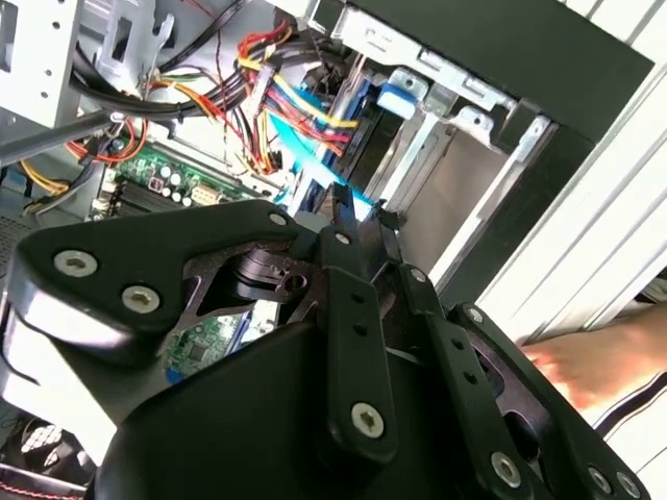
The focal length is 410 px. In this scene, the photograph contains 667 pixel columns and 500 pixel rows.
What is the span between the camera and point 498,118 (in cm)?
18.6

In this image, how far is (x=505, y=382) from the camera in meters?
0.106

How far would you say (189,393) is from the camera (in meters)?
0.063

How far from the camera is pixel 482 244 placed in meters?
0.201

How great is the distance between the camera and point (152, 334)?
65 mm

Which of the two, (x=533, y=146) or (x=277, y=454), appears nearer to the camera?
(x=277, y=454)

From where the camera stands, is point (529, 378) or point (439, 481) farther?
point (529, 378)

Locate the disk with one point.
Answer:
(359, 202)

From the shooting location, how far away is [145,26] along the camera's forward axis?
0.263 metres

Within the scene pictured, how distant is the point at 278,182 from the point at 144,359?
11.99 inches

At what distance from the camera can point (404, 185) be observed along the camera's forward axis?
14.55 inches

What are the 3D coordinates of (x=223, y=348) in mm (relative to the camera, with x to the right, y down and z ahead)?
(-115, 106, 435)

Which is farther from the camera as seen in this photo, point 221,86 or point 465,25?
point 221,86

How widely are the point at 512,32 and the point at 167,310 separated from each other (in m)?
0.166

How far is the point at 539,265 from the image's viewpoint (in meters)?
0.408

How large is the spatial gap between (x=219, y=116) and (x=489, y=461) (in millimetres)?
258

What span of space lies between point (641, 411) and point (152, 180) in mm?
539

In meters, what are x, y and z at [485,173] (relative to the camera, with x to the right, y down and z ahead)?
(0.092, -0.045, 0.246)
